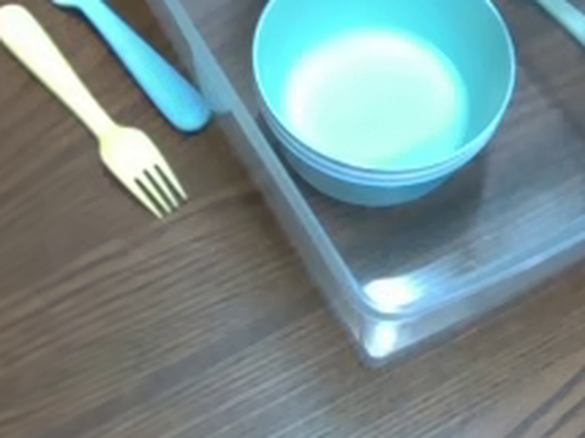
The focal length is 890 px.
> I'm checking: the spot at (183, 180) further than 1 metre from the camera? Yes or no?
No
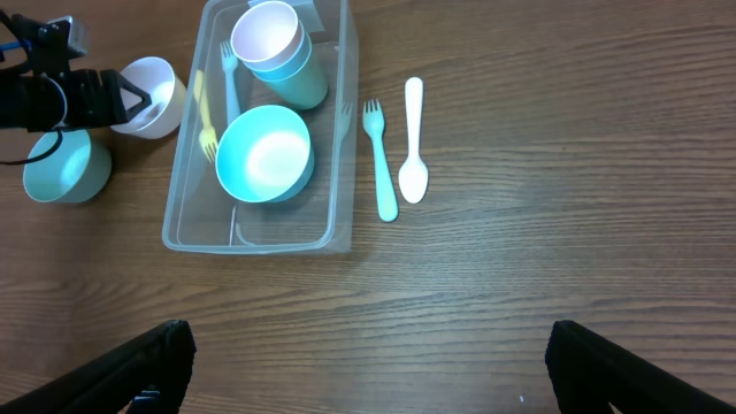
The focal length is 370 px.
> I'm checking: the spot at (698, 281) further than 0.81 metres from the camera? Yes or no?
No
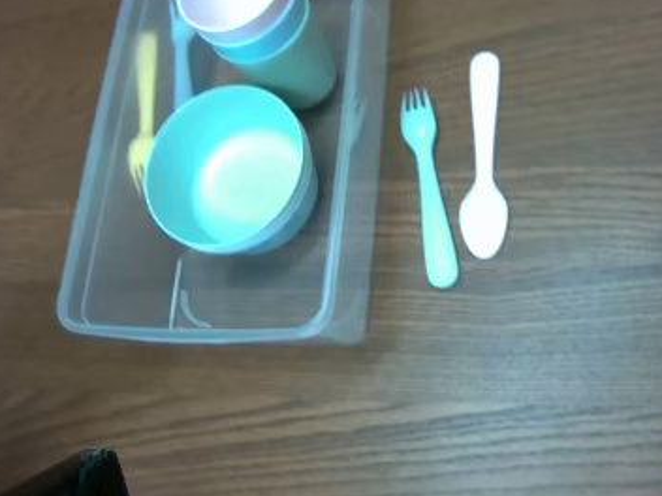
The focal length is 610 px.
> I'm checking: the spot at (640, 337) further than 0.5 metres from the camera? Yes or no?
No
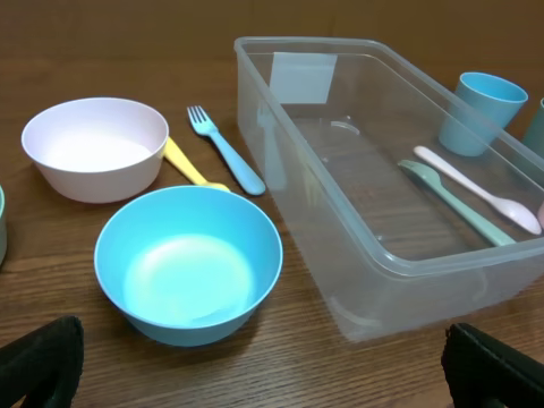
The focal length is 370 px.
> I'm checking: the spot at (127, 357) further than 0.1 metres from the camera? Yes or no?
Yes
